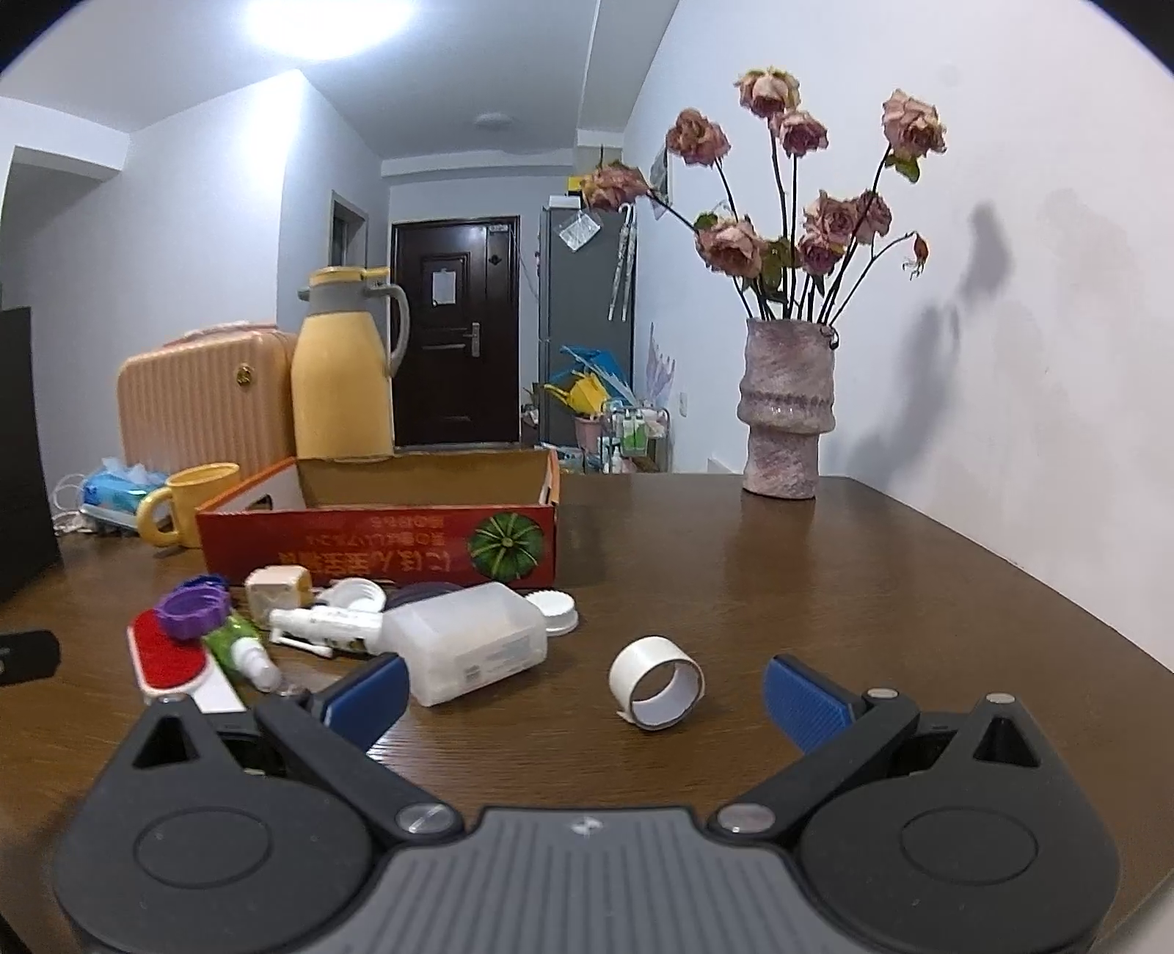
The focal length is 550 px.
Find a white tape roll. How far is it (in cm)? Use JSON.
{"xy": [654, 713], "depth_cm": 27.5}
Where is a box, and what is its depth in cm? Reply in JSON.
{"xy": [413, 518], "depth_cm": 40.9}
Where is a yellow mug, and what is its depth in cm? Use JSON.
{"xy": [189, 488], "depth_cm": 48.1}
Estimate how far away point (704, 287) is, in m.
1.730
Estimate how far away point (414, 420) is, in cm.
479.9
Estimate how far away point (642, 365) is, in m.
2.840
